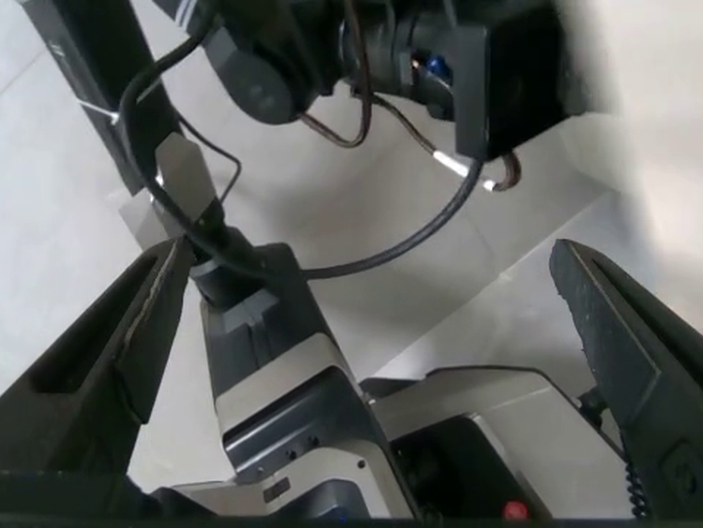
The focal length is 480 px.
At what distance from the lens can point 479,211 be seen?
885 mm

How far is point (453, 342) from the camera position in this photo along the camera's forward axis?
0.957m

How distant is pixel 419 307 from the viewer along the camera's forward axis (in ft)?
3.223

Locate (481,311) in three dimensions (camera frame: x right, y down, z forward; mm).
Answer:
(257, 94, 957)

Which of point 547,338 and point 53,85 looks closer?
point 53,85

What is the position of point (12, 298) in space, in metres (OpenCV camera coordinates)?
(-0.479, 0.049, 0.660)

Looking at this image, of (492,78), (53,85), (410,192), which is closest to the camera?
(492,78)

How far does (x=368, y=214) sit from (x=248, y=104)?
0.537 m

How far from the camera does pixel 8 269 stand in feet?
2.094

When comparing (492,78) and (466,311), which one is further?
(466,311)

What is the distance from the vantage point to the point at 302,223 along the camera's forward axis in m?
0.803

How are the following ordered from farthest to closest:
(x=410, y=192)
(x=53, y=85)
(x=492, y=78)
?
1. (x=410, y=192)
2. (x=53, y=85)
3. (x=492, y=78)

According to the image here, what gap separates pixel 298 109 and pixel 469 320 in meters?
0.754

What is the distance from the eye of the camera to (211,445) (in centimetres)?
96.4

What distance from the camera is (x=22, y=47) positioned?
0.523 metres

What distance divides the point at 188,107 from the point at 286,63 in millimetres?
436

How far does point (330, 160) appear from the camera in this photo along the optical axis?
0.750 m

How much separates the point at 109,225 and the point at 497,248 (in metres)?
0.687

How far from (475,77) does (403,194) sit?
643 mm

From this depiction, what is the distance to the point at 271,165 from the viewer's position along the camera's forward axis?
730mm

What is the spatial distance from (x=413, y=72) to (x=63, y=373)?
210mm

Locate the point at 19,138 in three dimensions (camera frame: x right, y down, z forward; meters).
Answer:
(-0.402, -0.152, 0.566)
